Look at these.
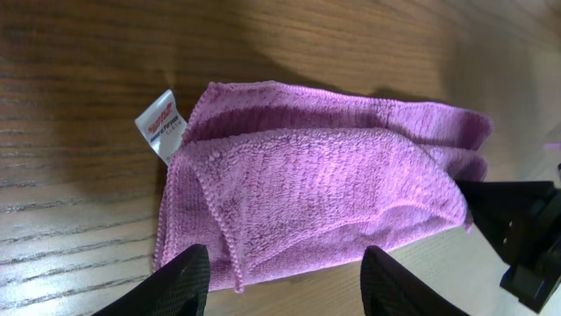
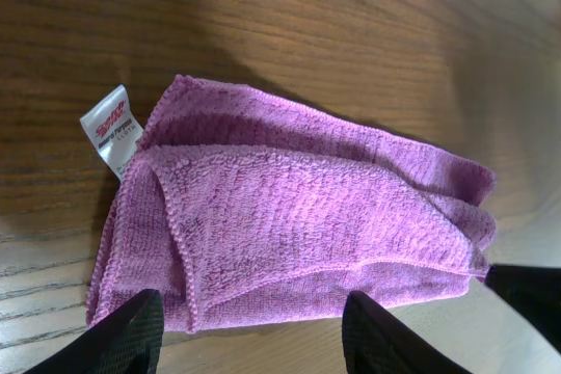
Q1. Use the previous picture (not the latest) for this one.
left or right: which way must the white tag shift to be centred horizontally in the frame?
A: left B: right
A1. B: right

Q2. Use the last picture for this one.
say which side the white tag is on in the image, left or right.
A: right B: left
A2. B: left

